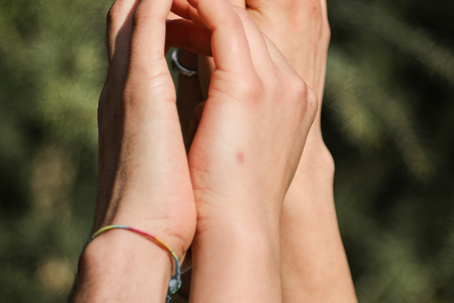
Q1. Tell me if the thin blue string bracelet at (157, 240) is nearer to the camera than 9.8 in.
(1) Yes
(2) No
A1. 2

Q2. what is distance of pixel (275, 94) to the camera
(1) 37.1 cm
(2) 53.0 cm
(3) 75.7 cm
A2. 2

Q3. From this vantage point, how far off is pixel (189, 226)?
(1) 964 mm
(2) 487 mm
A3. 2

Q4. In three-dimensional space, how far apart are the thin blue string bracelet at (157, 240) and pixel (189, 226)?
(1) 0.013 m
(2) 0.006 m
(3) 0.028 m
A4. 3

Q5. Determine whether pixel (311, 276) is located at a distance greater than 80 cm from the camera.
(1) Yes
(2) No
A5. 2

